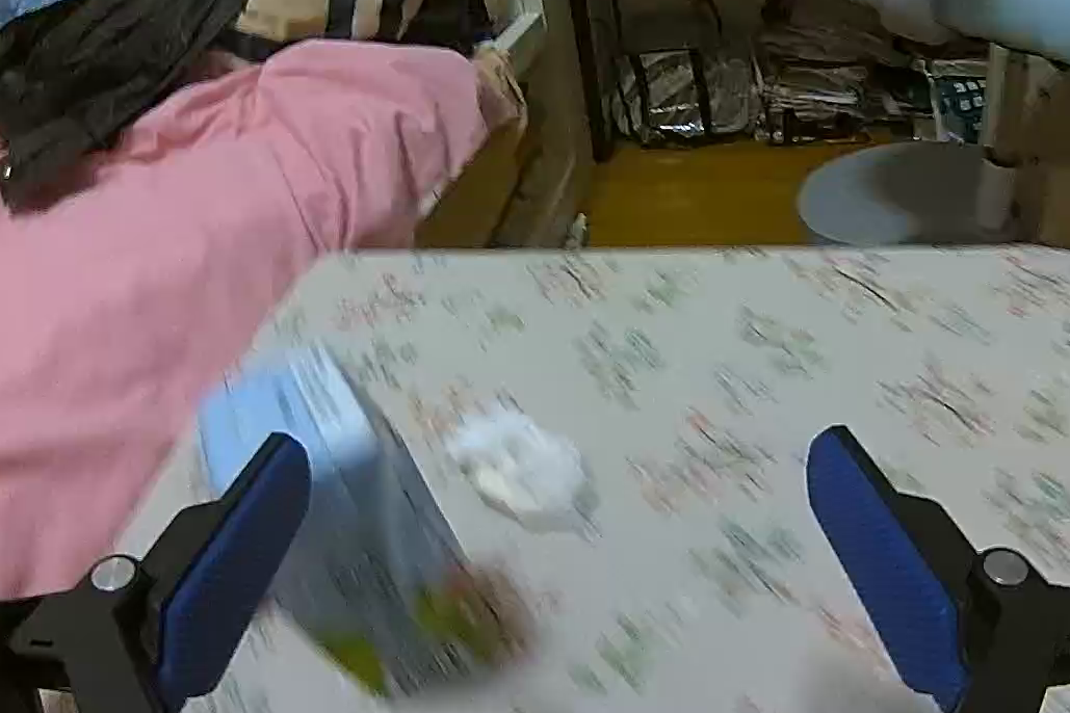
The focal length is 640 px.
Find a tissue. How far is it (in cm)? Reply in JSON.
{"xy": [517, 459], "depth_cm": 25.6}
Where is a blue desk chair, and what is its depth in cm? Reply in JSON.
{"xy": [1024, 2], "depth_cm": 39.7}
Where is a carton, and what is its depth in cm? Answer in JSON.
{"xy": [348, 523], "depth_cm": 14.3}
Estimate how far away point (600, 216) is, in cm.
124.8
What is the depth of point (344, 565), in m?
0.147
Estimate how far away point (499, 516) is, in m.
0.254
